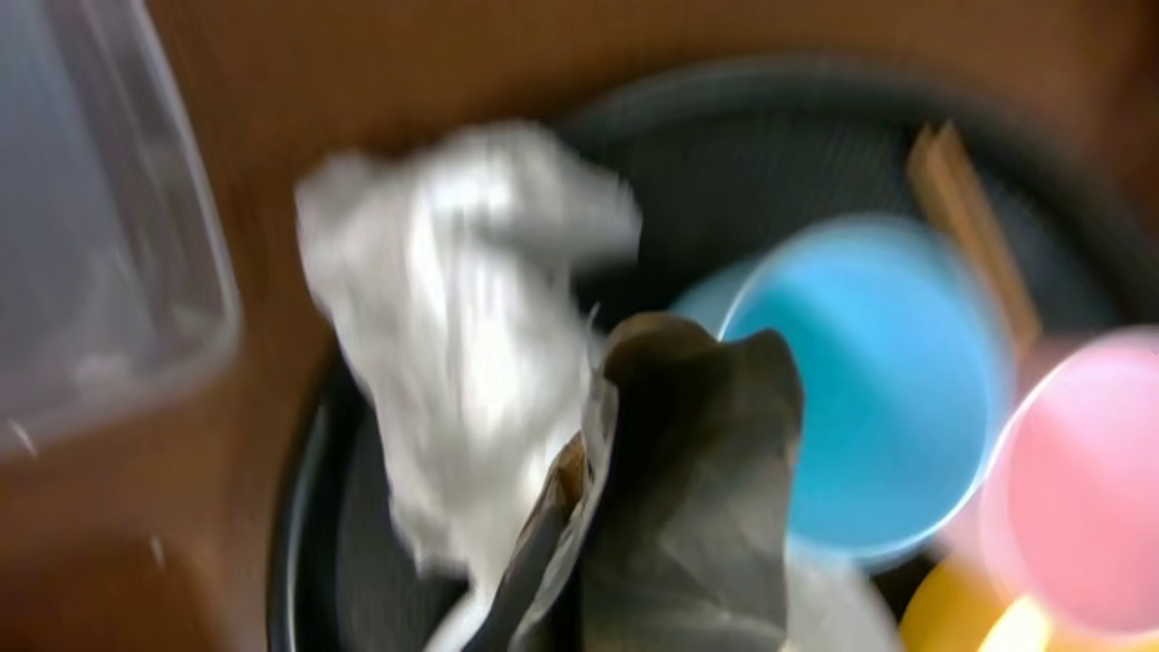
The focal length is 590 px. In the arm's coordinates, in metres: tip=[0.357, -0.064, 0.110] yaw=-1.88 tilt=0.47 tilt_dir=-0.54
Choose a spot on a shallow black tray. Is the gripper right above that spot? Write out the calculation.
Shallow black tray: at (754, 145)
Where the gripper would land: (545, 439)
Error right in the image ≈ 0.079 m
Error up in the image ≈ 0.103 m
Image right, in the arm's axes = (cos(yaw), sin(yaw)) = (cos(-1.88), sin(-1.88)) = (-0.304, -0.953)
Image up, in the arm's axes = (-sin(yaw), cos(yaw)) = (0.953, -0.304)
Move = error right · image right + error up · image up = 0.079 · (-0.304, -0.953) + 0.103 · (0.953, -0.304) = (0.074, -0.107) m
Target = tip + move = (0.357, -0.064) + (0.074, -0.107) = (0.431, -0.171) m
Length of the move = √(0.074² + (-0.107)²) = 0.130 m
Lined up (within 0.02 m)? 0.130 ≥ 0.02, so no
